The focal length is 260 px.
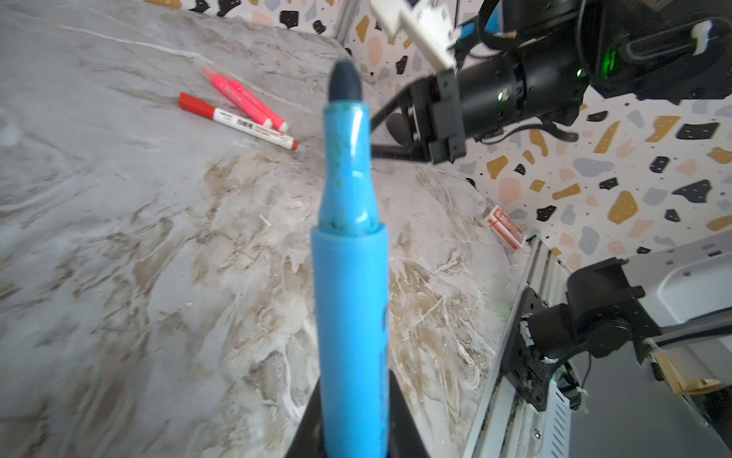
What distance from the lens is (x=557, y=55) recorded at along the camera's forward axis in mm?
204

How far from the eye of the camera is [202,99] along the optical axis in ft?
1.130

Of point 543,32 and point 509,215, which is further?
point 509,215

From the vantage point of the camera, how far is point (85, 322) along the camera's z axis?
0.179 meters

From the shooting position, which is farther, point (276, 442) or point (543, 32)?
point (543, 32)

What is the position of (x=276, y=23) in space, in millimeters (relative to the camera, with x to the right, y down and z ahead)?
(-198, -463, 592)

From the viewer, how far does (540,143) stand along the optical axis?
1.862 ft

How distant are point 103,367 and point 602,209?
78.8 cm

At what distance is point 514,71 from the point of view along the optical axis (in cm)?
21.3

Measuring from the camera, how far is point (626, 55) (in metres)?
0.181

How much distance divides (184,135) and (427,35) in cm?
28.0

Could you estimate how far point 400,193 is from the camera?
45.1 centimetres

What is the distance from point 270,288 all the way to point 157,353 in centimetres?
9.5

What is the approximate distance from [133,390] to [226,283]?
90 mm

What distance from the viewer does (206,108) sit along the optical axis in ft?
1.055

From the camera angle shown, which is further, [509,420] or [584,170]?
[584,170]

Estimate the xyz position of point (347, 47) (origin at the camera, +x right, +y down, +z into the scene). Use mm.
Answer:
(-43, -515, 744)

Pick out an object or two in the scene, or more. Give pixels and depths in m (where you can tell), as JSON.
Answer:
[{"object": "red card packet", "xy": [504, 227], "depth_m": 0.533}, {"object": "light blue pen", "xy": [350, 277]}]
